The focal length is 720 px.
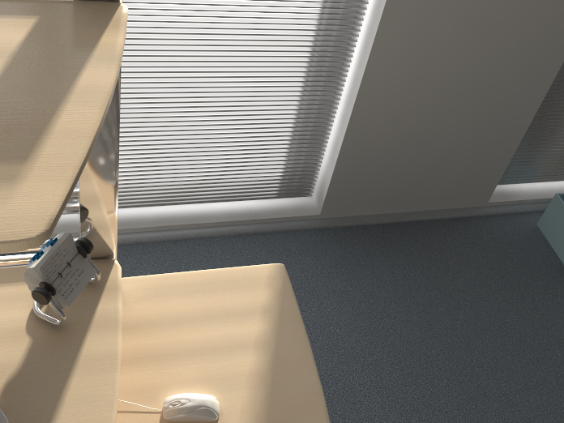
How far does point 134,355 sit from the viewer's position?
4.99 ft

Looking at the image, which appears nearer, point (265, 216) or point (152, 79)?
point (152, 79)

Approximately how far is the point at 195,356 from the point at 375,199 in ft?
5.12

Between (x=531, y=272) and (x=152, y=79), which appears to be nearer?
(x=152, y=79)

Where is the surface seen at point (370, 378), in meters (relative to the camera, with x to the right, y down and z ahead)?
(0.31, 0.58, 2.47)

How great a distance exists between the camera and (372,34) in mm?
2376

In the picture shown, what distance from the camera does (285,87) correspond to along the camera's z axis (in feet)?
8.21

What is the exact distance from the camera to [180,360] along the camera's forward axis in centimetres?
153

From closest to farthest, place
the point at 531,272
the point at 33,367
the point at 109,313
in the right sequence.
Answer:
the point at 33,367 < the point at 109,313 < the point at 531,272

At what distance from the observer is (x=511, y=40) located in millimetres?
2528

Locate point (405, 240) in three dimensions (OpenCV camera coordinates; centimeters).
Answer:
(52, 12, 299)

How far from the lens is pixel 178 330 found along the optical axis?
1.59 meters

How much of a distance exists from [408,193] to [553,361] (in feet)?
2.83

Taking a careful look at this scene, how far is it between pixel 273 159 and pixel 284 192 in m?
0.20

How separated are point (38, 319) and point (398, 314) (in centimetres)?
162

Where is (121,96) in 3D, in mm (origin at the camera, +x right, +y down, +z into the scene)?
(-516, -369, 2340)

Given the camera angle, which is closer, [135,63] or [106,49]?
[106,49]

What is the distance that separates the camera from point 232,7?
2.22 metres

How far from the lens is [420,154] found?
2.83 meters

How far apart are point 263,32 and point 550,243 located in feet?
5.39

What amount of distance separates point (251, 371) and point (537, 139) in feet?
6.64

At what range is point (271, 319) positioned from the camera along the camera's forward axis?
1653 mm

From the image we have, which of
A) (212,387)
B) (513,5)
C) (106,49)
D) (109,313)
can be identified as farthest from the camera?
(513,5)
